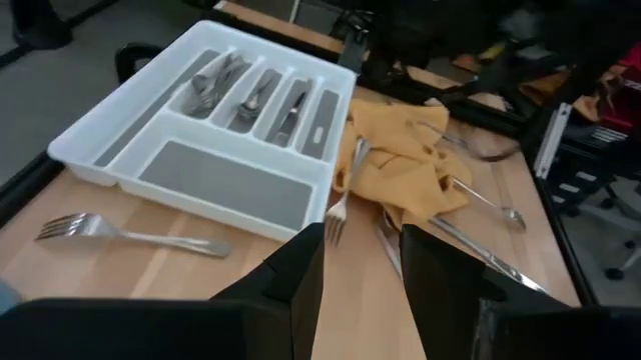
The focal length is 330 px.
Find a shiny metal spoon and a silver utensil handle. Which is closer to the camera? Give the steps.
Shiny metal spoon: at (511, 214), depth: about 53.7 cm
Silver utensil handle: at (216, 248), depth: about 36.9 cm
Comparison: 36.9 < 53.7
Closer to the camera: silver utensil handle
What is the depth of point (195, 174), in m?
0.423
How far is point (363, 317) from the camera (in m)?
0.362
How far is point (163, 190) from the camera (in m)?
0.346
